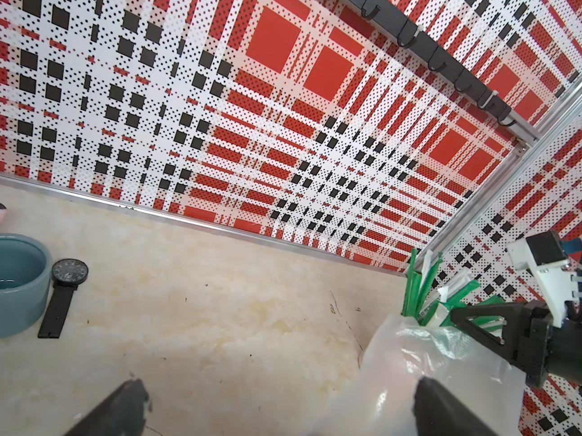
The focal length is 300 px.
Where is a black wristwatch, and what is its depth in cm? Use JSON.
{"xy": [68, 269], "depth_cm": 39.6}
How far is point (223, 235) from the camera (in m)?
0.63
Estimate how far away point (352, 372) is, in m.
0.52
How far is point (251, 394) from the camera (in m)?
0.40
